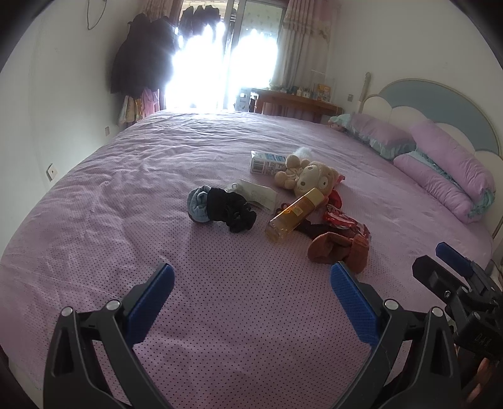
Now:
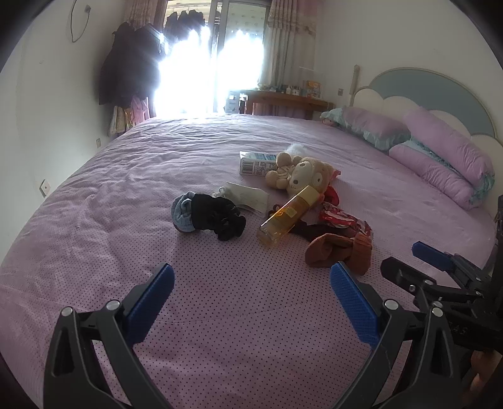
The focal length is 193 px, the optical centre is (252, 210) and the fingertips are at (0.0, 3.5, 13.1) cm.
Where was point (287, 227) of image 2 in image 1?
[293, 224]
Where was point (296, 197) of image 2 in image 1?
[303, 198]
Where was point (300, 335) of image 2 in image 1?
[300, 321]
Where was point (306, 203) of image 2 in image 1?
[312, 204]
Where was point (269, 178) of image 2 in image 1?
[278, 178]
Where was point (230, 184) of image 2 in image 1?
[242, 181]
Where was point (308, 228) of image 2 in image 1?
[312, 227]
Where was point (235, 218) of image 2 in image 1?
[247, 213]
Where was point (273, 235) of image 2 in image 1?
[280, 230]
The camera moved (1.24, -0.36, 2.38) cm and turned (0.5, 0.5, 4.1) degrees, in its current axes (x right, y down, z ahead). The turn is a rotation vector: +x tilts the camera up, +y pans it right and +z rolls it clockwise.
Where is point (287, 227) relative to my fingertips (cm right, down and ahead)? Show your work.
Match in image 1: (293, 224)
Lens distortion: small
Corrected for the turn = (293, 224) rotated by (-0.5, -0.5, -4.1) degrees = (292, 223)
Shift in x = 292 - 287 = 5 px, too small to triangulate
Depth by eye ≈ 25.0 cm
Right of the camera = (x - centre x) * depth / focal length = (287 - 252) * 25.0 / 193 = 4.5 cm
Down from the camera = (y - centre y) * depth / focal length = (227 - 210) * 25.0 / 193 = 2.2 cm
Offset = (right, down, depth) - fingertips = (4.5, 2.2, 25.0) - (0.0, 3.5, 13.1) = (4.5, -1.3, 11.9) cm
Would the fingertips close on that exact spot? no
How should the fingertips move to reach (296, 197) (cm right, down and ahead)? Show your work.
Match in image 1: (303, 198)
Lens distortion: small
Corrected for the turn = (303, 198) rotated by (-0.5, -0.5, -4.1) degrees = (300, 196)
Shift in x = 300 - 296 = 4 px, too small to triangulate
Depth by eye ≈ 27.5 cm
Right of the camera = (x - centre x) * depth / focal length = (296 - 252) * 27.5 / 193 = 6.3 cm
Down from the camera = (y - centre y) * depth / focal length = (197 - 210) * 27.5 / 193 = -1.9 cm
Offset = (right, down, depth) - fingertips = (6.3, -1.9, 27.5) - (0.0, 3.5, 13.1) = (6.3, -5.4, 14.4) cm
Would the fingertips close on that exact spot? no
